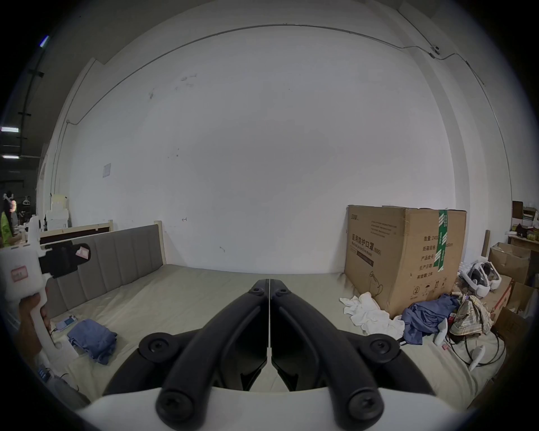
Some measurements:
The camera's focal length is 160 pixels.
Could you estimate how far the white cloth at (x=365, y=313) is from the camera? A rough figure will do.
528 mm.
